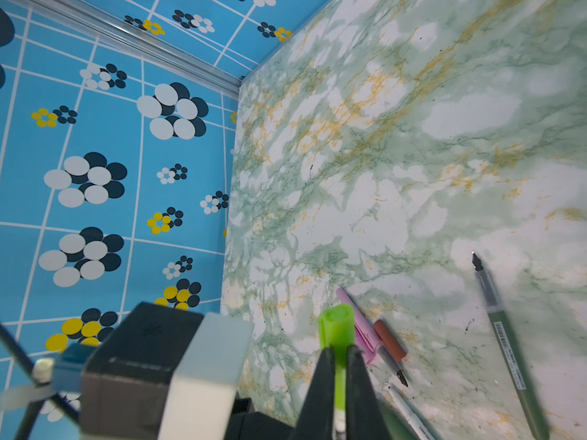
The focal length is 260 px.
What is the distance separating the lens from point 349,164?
33.3 centimetres

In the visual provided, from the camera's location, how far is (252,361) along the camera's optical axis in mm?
496

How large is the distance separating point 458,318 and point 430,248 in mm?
62

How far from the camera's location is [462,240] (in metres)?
0.21

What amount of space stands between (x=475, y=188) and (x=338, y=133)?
0.20 metres

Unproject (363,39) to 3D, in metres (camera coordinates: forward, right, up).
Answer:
(0.335, 0.096, 0.231)

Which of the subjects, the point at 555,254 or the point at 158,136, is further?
the point at 158,136

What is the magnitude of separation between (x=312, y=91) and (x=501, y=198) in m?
0.33

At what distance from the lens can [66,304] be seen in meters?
0.58

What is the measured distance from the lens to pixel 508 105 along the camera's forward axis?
186mm

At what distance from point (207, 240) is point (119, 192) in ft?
0.67

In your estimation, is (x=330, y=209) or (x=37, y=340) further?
(x=37, y=340)

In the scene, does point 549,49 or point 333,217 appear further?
point 333,217

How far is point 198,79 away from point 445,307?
2.420ft

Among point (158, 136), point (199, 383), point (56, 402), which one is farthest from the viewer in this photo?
point (158, 136)

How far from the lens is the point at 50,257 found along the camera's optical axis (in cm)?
56.5

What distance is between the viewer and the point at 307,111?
425 mm

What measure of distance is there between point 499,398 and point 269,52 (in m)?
0.69

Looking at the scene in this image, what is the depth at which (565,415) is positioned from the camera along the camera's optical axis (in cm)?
14.5

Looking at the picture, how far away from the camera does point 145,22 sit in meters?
0.59

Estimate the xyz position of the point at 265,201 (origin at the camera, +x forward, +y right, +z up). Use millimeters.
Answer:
(515, -48, 34)

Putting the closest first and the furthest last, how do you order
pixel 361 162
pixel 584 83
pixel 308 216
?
pixel 584 83, pixel 361 162, pixel 308 216

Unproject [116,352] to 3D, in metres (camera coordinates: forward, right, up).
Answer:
(0.091, -0.053, -0.038)
